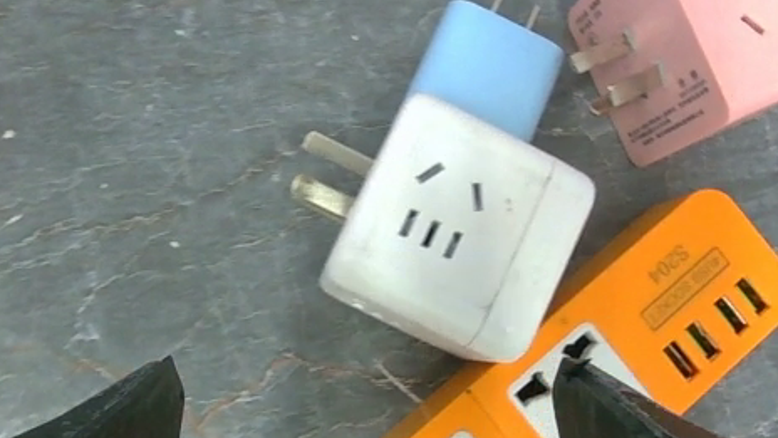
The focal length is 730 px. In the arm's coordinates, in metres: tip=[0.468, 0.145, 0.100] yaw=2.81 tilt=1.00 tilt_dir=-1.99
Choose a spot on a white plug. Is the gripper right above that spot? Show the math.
White plug: at (465, 215)
Where the gripper would land: (336, 374)
Offset right in the picture ~ 0.029 m
Offset up in the picture ~ 0.041 m
Picture right, in the arm's axes = (cos(yaw), sin(yaw)) = (cos(2.81), sin(2.81)) = (-0.946, 0.326)
Picture up, in the arm's axes = (-sin(yaw), cos(yaw)) = (-0.326, -0.946)
Move = offset right * picture right + offset up * picture up = 0.029 * (-0.946, 0.326) + 0.041 * (-0.326, -0.946) = (-0.041, -0.029) m
Target = tip + move = (0.468, 0.145) + (-0.041, -0.029) = (0.427, 0.116) m
Length of the move = sqrt((-0.041)**2 + (-0.029)**2) = 0.050 m
Lined up (within 0.02 m)? 0.050 >= 0.02, so no
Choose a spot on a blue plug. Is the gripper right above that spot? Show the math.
Blue plug: at (490, 66)
Where the gripper would land: (336, 374)
Offset right in the picture ~ 0.045 m
Offset up in the picture ~ 0.094 m
Picture right, in the arm's axes = (cos(yaw), sin(yaw)) = (cos(2.81), sin(2.81)) = (-0.946, 0.326)
Picture up, in the arm's axes = (-sin(yaw), cos(yaw)) = (-0.326, -0.946)
Move = offset right * picture right + offset up * picture up = 0.045 * (-0.946, 0.326) + 0.094 * (-0.326, -0.946) = (-0.073, -0.074) m
Target = tip + move = (0.468, 0.145) + (-0.073, -0.074) = (0.395, 0.071) m
Length of the move = sqrt((-0.073)**2 + (-0.074)**2) = 0.104 m
Lined up (within 0.02 m)? 0.104 >= 0.02, so no
